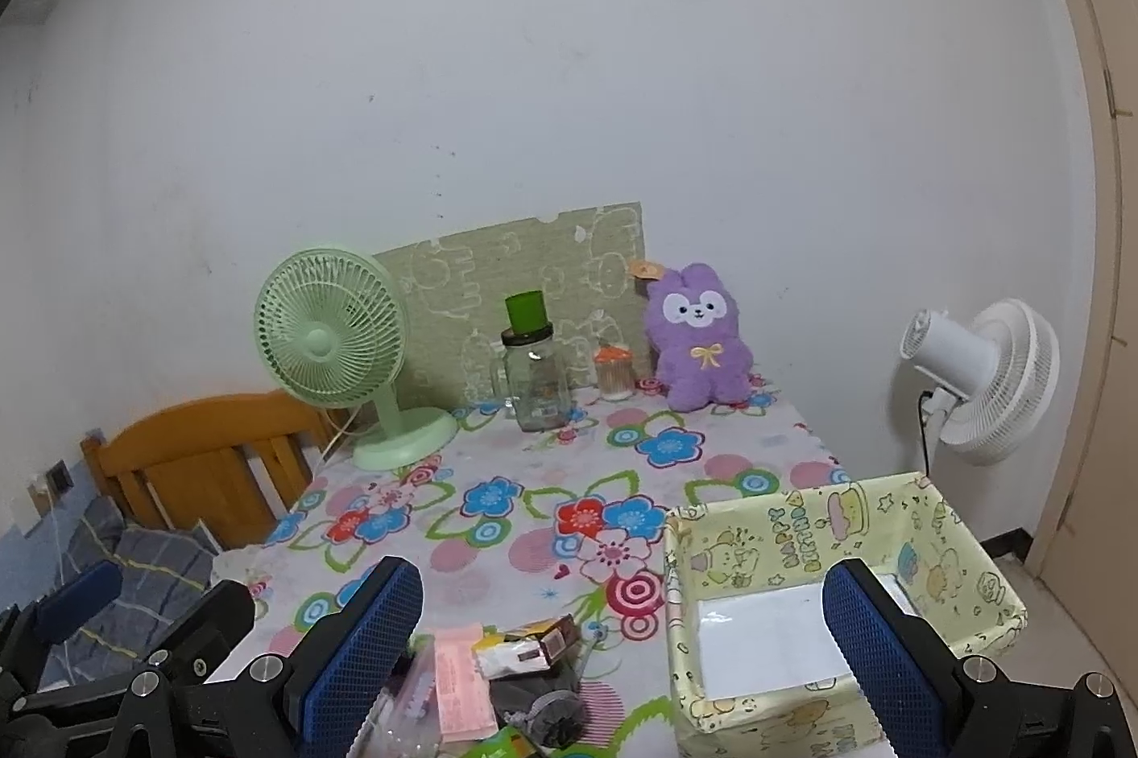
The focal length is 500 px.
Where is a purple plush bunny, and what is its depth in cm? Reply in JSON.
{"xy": [703, 367], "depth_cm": 66.0}
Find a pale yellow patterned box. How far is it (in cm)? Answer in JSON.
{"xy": [895, 523], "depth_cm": 32.7}
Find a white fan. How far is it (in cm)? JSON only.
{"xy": [994, 370], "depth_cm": 61.9}
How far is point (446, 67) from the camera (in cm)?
57.4
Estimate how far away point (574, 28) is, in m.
0.565
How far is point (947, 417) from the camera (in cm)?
70.5
